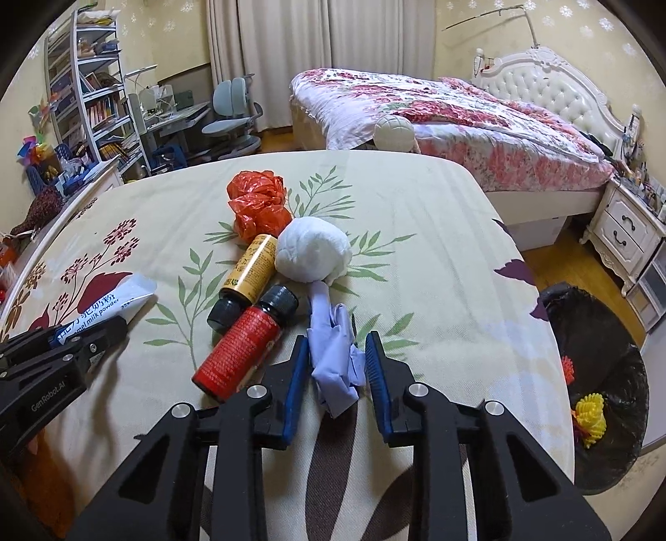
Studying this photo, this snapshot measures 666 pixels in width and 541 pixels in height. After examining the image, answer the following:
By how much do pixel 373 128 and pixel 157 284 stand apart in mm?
555

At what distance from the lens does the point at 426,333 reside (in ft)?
0.462

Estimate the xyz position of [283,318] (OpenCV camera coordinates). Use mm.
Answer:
(-27, 20, 130)

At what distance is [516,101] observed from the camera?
116.9 centimetres

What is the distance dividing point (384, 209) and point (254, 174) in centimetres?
11.9

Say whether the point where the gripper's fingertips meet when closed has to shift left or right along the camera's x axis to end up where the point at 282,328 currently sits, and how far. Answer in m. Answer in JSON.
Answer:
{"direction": "left", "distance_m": 0.029}

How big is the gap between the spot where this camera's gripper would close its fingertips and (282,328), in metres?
0.032

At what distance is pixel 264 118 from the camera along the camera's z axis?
232.7 cm

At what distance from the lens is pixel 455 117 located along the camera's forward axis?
56.4cm

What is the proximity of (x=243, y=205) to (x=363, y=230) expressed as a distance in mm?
95

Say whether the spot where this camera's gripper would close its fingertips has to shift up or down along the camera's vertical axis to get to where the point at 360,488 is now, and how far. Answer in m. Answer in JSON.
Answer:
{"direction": "down", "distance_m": 0.058}

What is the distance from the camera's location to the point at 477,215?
22.3 cm

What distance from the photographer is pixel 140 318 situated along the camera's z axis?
0.150 meters

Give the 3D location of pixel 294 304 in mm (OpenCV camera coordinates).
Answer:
(-23, 13, 136)

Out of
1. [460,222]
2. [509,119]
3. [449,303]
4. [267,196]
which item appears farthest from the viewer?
[509,119]

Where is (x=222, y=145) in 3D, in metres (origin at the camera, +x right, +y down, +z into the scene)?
(-1.146, -1.364, 2.146)

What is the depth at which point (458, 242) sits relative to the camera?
0.195m

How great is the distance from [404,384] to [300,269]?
0.085 m

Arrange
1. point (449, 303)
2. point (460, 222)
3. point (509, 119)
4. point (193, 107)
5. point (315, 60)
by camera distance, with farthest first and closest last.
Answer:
point (315, 60), point (193, 107), point (509, 119), point (460, 222), point (449, 303)

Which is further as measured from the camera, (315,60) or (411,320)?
(315,60)

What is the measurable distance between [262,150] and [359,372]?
2.533 metres

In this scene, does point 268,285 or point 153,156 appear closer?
point 268,285

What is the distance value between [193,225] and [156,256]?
5.0 centimetres

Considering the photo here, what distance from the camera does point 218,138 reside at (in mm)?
2181

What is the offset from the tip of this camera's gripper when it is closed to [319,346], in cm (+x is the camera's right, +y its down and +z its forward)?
(-0.8, -0.9, -2.6)

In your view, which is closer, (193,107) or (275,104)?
(193,107)

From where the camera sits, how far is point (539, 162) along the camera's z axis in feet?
2.084
